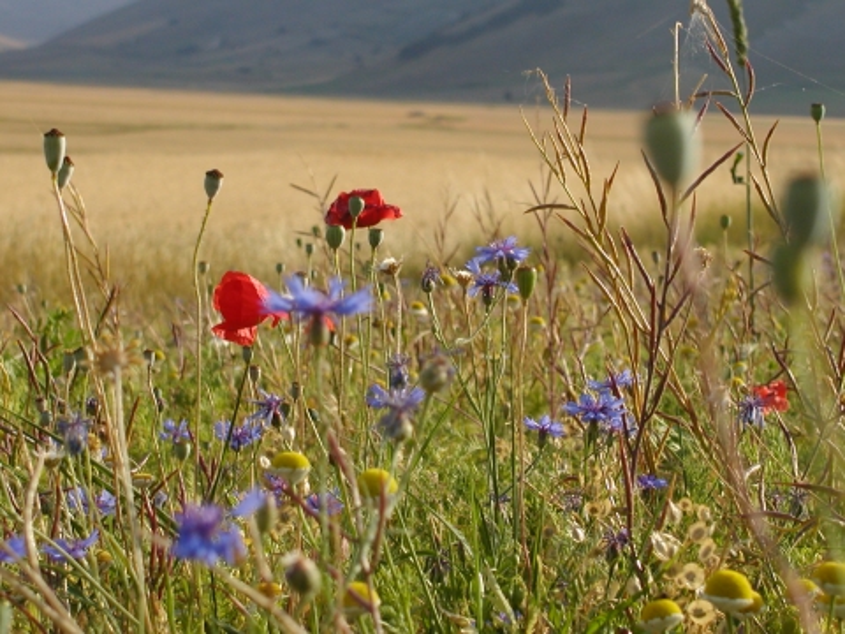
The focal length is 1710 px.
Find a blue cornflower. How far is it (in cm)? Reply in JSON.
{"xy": [317, 302], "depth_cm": 72.5}
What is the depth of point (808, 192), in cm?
57.6
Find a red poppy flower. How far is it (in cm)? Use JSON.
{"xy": [367, 215], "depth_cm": 131.9}
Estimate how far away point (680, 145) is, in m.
0.603
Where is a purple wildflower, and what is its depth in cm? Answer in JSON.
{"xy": [206, 536], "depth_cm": 66.3}
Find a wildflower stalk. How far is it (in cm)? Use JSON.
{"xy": [199, 344], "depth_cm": 101.7}
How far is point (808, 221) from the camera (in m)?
0.572
